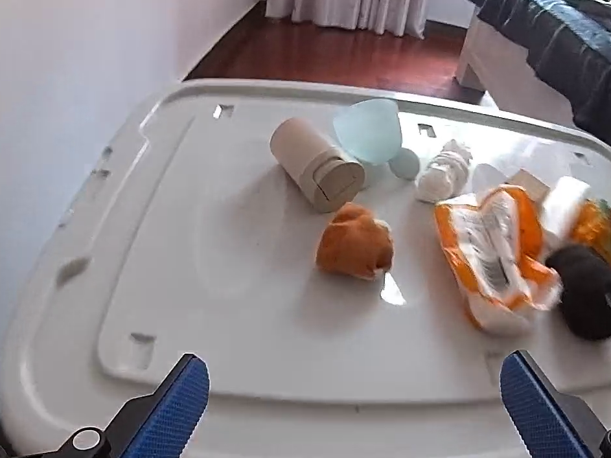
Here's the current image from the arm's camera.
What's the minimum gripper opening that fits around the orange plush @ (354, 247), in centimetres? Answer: Roughly 5cm
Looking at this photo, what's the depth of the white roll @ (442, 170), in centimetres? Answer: Roughly 32cm
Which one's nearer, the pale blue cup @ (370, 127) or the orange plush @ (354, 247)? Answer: The orange plush
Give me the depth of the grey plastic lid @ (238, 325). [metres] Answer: Roughly 0.23m
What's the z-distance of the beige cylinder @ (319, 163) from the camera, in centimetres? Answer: Roughly 29cm
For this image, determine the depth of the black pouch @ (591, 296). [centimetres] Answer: Roughly 24cm
